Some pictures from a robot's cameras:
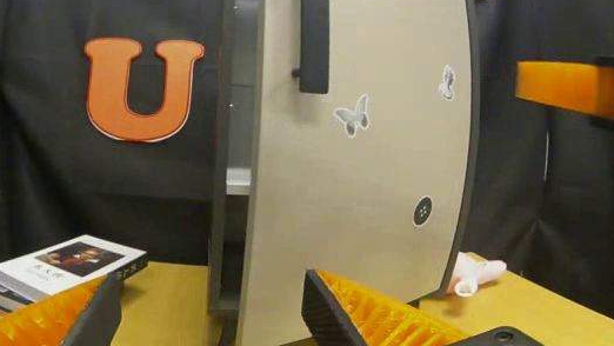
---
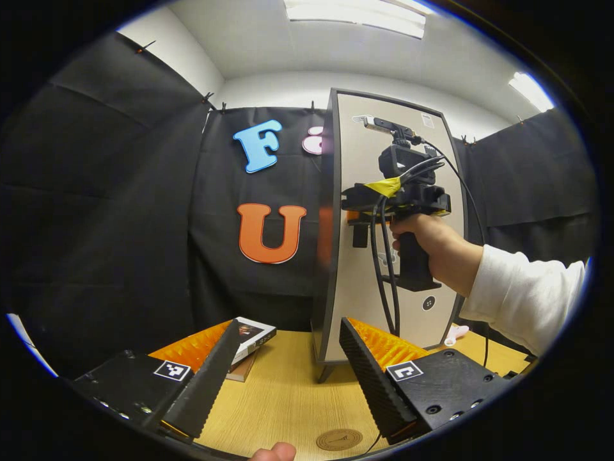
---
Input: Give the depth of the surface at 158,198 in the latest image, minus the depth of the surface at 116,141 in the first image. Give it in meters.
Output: -0.165 m
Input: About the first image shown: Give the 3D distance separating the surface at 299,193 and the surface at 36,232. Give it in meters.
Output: ~0.844 m
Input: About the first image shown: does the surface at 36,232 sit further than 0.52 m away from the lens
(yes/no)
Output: yes
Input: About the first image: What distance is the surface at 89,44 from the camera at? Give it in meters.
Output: ~0.758 m
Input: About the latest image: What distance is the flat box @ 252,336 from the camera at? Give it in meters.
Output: ~0.522 m
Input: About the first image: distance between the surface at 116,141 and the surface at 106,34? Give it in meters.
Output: ~0.313 m
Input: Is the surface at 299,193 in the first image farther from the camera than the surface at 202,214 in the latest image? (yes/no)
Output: no
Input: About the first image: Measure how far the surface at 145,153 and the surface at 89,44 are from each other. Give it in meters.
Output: ~0.347 m
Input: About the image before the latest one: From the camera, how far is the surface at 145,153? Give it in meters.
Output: ~0.832 m
